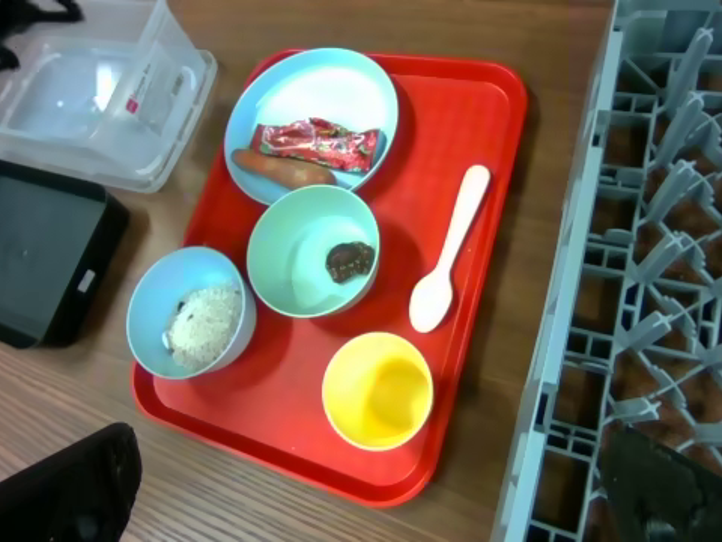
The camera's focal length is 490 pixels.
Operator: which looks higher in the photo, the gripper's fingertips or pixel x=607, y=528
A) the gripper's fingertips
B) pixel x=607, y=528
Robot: A) the gripper's fingertips
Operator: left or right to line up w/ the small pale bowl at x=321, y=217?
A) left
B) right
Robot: A) left
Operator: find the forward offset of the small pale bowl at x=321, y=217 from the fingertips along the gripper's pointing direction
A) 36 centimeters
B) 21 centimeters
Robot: A) 36 centimeters
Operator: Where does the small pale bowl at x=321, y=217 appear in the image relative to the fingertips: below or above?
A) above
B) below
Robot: A) above
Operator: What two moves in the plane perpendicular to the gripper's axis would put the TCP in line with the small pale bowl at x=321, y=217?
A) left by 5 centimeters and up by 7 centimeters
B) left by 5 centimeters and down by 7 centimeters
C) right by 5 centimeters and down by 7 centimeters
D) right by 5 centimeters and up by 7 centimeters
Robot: B) left by 5 centimeters and down by 7 centimeters
